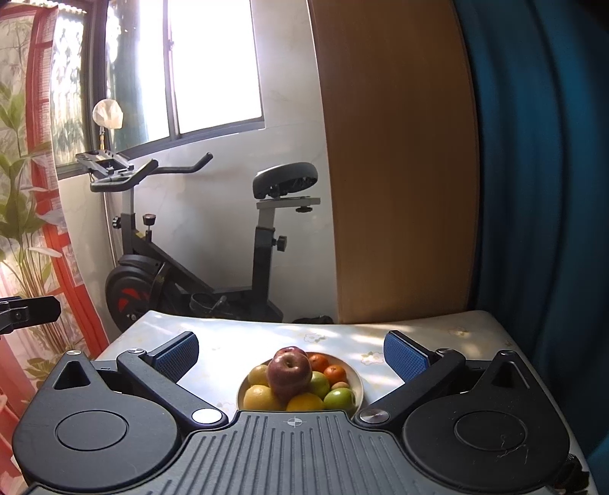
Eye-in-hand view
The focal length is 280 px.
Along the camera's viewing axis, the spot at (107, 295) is 114 centimetres out.
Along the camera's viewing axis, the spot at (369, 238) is 56 centimetres out.
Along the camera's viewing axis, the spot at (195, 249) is 132 centimetres out.
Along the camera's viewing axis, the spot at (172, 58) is 108 centimetres out.
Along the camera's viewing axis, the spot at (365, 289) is 61 centimetres out.
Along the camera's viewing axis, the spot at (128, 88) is 118 centimetres out.
